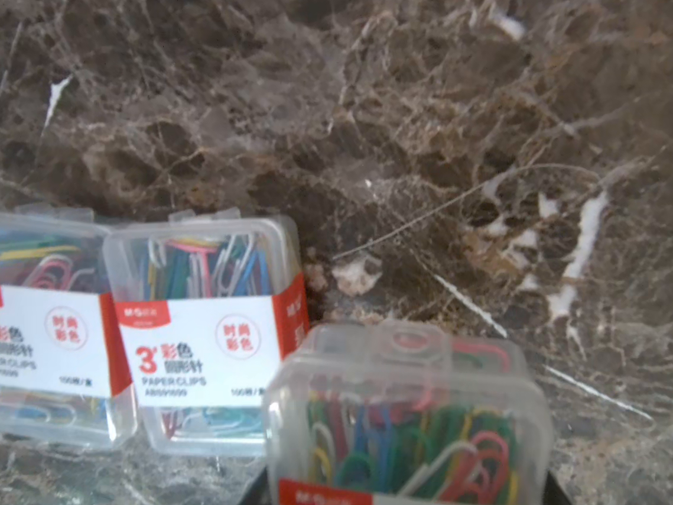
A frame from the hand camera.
Is the gap between the camera and pixel <360, 238> smaller than 67 millimetres? Answer yes or no.
Answer: No
How much distance lies between pixel <120, 278> and pixel <644, 504>, point to point?
Answer: About 188 millimetres, straight-line.
Work out how far pixel <120, 278> is from the camera's viewpoint.
Answer: Pixel <120, 278> sits about 126 millimetres away.
Depth comparison between pixel <107, 199> and pixel <328, 109>: which is farther?
Answer: I think pixel <107, 199>.
Find the depth of pixel <84, 342>.
Answer: 134 millimetres, roughly.
Give me the depth of pixel <352, 281>.
Answer: Pixel <352, 281> sits about 133 millimetres away.
